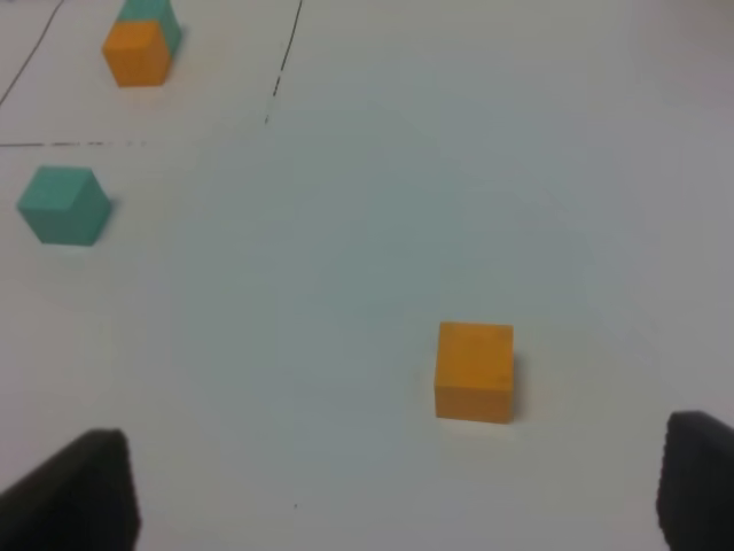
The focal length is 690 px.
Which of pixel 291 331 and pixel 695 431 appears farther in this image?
pixel 291 331

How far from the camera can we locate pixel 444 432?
37.9 cm

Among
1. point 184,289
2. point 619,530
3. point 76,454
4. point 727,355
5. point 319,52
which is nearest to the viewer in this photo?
point 76,454

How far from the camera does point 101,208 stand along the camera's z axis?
1.656ft

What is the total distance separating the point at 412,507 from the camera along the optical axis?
0.355 m

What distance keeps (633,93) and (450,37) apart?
6.47 inches

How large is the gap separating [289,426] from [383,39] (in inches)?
14.79

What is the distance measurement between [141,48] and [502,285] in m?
0.363

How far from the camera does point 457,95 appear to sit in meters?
0.556

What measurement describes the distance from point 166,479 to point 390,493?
0.401 feet

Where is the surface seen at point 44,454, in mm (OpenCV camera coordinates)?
(-182, 99, 396)

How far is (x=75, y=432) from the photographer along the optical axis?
403 millimetres

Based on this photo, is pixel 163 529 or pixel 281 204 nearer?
pixel 163 529

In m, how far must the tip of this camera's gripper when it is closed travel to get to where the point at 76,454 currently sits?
0.050

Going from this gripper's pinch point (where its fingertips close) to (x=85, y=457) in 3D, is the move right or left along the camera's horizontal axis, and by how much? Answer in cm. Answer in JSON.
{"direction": "left", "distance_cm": 4.6}

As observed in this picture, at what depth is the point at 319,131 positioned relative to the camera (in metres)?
0.549

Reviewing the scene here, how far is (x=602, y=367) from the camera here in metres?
0.393

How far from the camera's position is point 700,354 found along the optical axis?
39.2cm

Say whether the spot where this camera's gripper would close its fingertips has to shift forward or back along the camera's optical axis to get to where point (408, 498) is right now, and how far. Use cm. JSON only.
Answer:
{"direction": "forward", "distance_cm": 23.9}

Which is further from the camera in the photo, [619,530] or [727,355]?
[727,355]

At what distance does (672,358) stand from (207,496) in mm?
268

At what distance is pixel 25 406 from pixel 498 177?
0.342m

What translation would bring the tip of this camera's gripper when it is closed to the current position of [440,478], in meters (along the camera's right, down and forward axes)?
(0.035, 0.073, 0.243)

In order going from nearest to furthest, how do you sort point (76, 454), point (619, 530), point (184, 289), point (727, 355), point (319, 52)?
point (76, 454) < point (619, 530) < point (727, 355) < point (184, 289) < point (319, 52)

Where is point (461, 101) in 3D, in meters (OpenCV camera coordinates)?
(0.077, -0.142, 0.551)

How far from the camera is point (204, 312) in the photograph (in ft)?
1.470

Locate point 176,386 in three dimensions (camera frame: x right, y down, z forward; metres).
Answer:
(-0.113, 0.064, 0.415)
